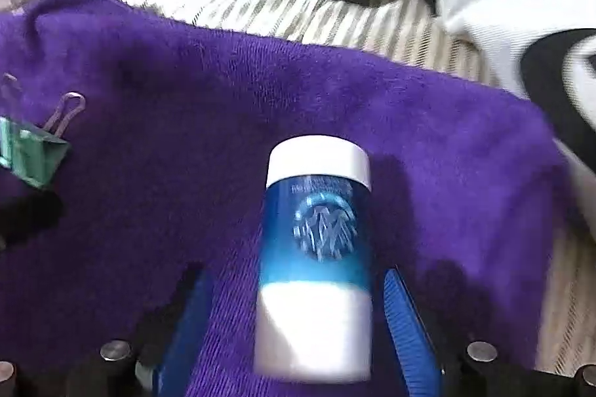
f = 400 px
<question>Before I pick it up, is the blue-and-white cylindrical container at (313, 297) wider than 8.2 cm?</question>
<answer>no</answer>
